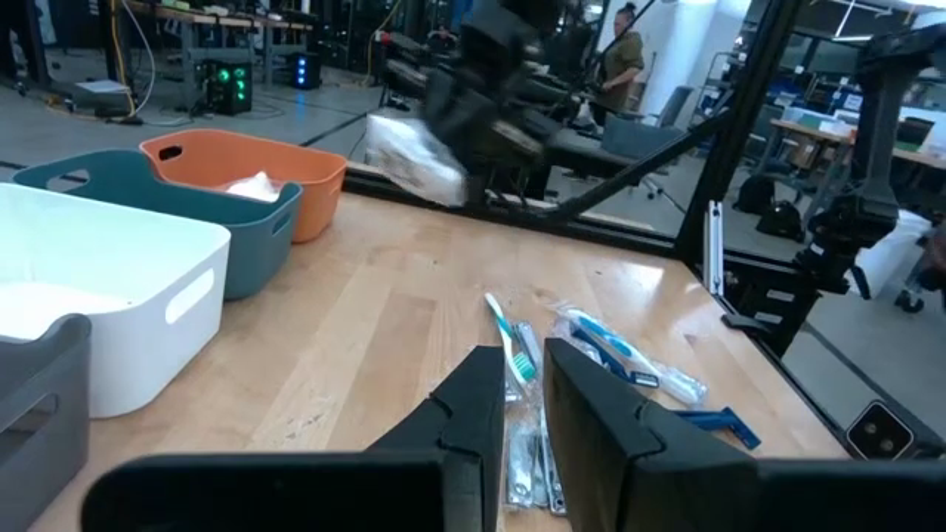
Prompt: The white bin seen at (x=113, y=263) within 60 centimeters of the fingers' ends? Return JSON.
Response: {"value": true}

